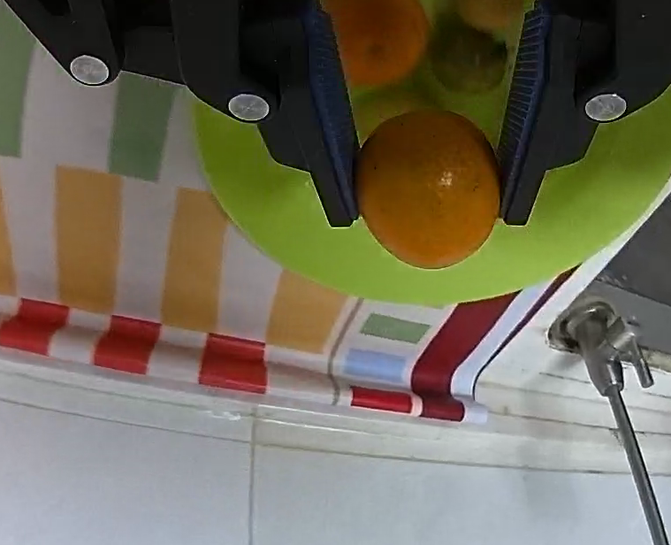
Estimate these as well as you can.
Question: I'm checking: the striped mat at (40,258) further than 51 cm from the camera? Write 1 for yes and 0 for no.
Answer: 0

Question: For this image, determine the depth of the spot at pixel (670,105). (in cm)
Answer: 20

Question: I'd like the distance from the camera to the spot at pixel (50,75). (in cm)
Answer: 22

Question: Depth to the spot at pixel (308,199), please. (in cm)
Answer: 26

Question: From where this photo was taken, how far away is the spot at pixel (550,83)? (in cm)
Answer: 8

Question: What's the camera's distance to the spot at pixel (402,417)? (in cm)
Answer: 35

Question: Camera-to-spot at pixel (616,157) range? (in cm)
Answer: 23

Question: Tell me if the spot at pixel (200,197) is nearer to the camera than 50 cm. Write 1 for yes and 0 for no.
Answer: 1

